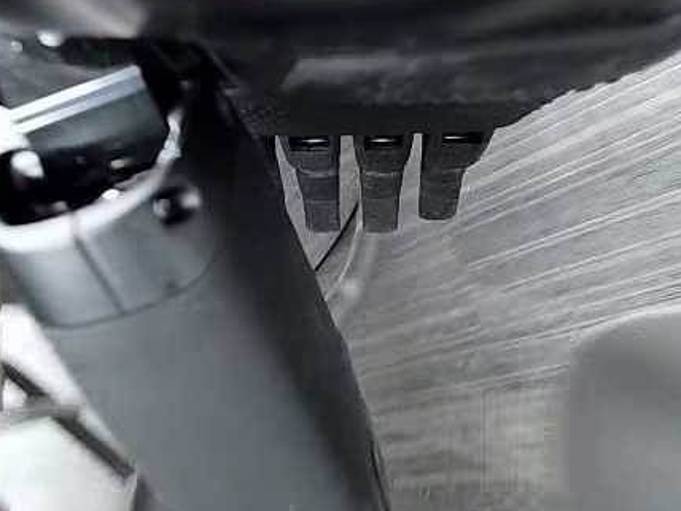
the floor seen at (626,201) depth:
567 mm
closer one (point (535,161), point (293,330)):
Point (293,330)
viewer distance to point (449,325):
683 mm
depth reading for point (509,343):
629 mm
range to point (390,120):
96 mm
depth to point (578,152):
607 mm
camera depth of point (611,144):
584 mm
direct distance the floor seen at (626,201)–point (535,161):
122 mm
